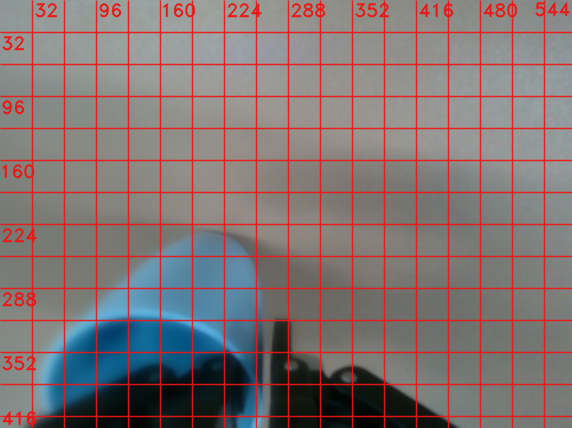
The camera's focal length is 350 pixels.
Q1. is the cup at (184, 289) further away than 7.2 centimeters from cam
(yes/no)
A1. Yes.

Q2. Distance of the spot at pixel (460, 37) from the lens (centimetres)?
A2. 17.6

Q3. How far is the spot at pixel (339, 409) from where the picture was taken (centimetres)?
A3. 10.5

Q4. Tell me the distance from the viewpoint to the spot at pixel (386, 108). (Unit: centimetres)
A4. 18.8

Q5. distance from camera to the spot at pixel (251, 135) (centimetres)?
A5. 19.4

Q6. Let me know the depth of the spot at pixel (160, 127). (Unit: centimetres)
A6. 19.3

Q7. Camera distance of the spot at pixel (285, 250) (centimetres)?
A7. 21.6

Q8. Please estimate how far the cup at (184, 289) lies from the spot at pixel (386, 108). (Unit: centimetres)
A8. 13.9

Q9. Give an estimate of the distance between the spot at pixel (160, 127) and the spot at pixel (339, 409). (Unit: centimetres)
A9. 16.5

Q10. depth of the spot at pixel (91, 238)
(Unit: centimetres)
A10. 21.5

